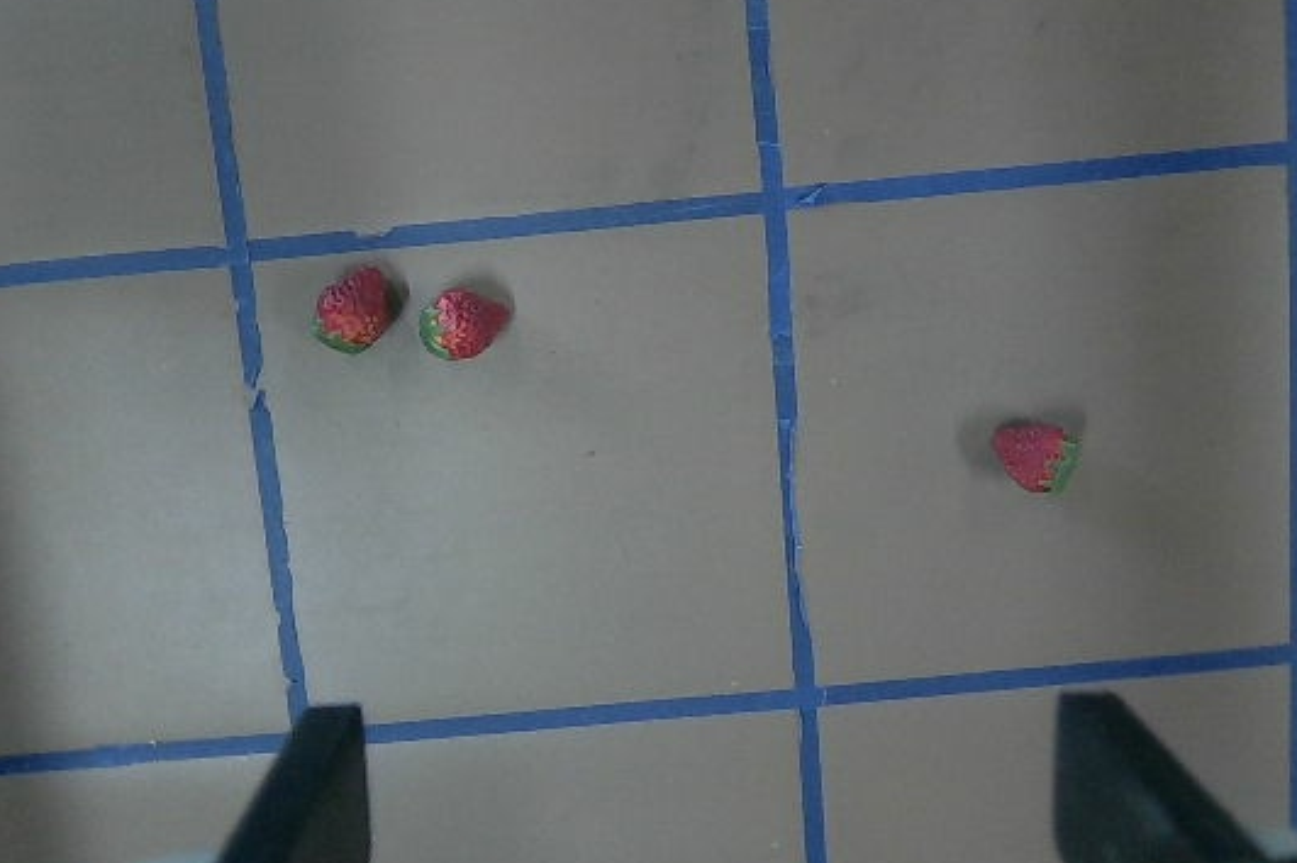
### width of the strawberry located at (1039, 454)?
about 3.4 cm

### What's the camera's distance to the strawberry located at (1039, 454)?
about 49.9 cm

